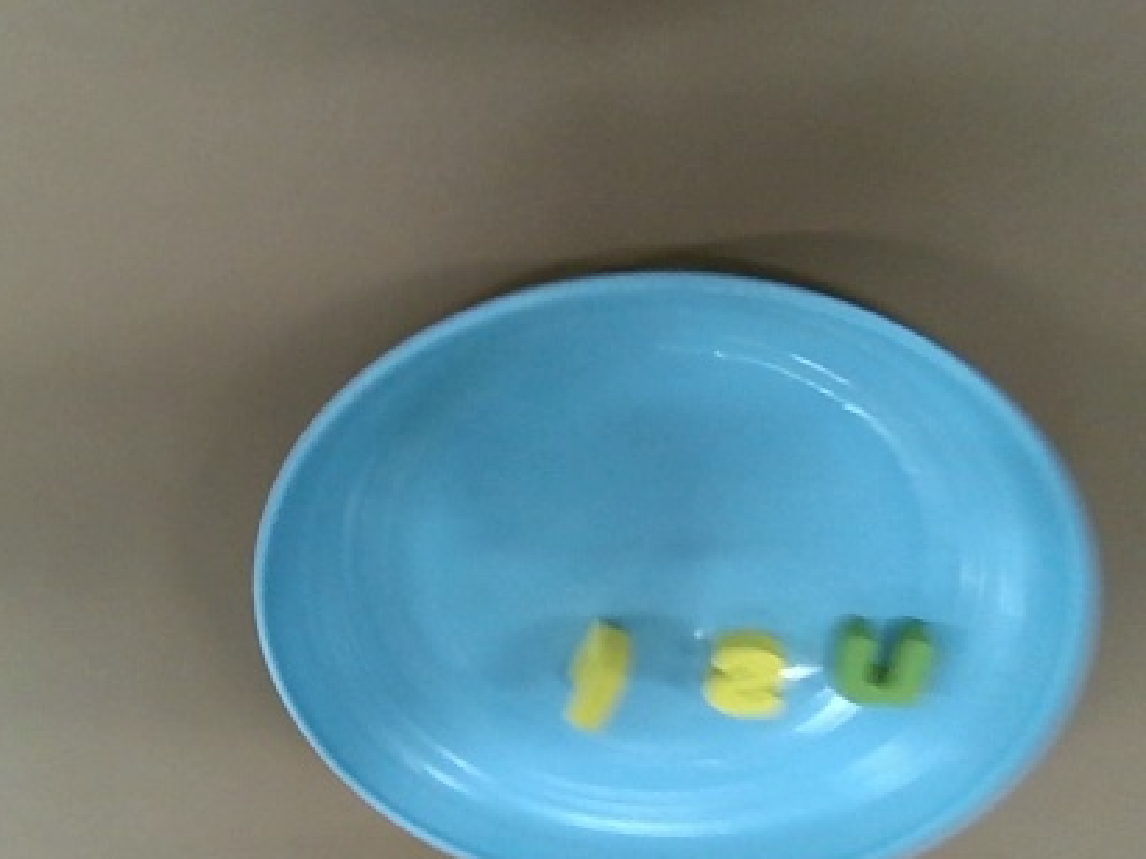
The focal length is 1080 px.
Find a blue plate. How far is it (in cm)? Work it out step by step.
Location: (678, 458)
Edges: (255, 588), (1094, 588)
Apparent size = 1094 - 255 = 839 px
Real size ~ 19.2 cm
Distance from the camera = focal length * real size / apparent size = 1080 * 19.2 / 839 = 24.7 cm
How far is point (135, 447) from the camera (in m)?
0.275
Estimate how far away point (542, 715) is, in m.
0.303
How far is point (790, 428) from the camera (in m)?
0.246
